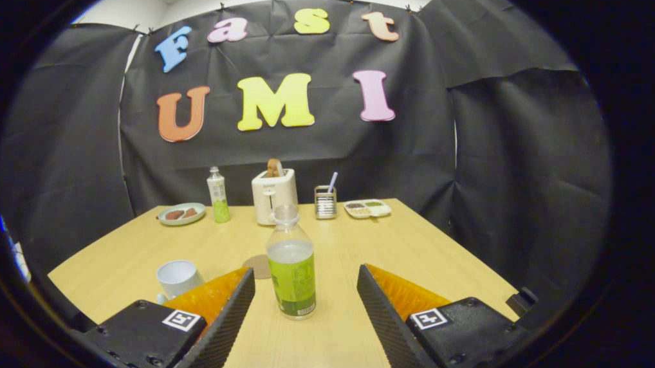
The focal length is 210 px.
**Question:** how far away is the plate @ 182,213 from the coaster @ 259,265
I need it in cm.
**Answer:** 50.0 centimeters

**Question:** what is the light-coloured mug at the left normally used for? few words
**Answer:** drinking hot drinks

**Question:** Which one is deeper in the image, the plate @ 182,213 or the coaster @ 259,265?
**Answer:** the plate

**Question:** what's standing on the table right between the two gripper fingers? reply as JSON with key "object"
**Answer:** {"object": "bottle"}

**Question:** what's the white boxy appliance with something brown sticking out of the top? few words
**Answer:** a toaster

**Question:** Which sits further from the lens, the toaster @ 274,195 or the bottle @ 291,262?
**Answer:** the toaster

